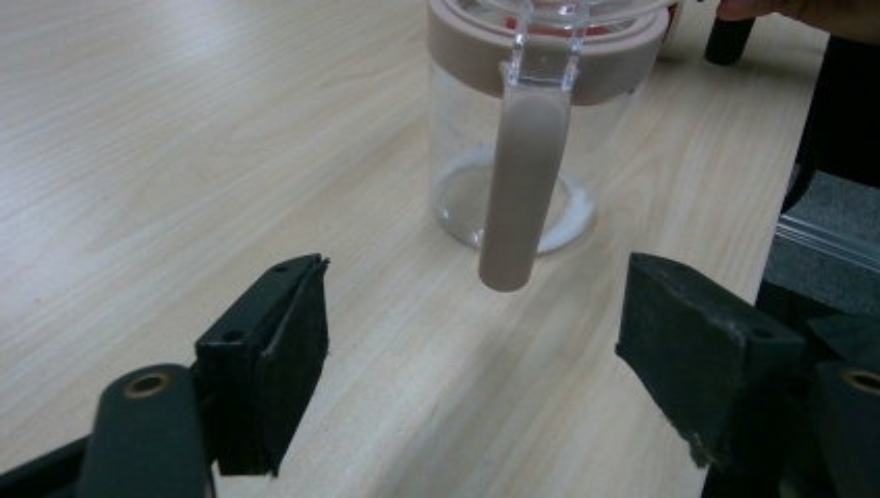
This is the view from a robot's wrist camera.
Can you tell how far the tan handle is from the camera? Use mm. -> It's roughly 117 mm from the lens.
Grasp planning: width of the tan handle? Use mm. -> About 17 mm.
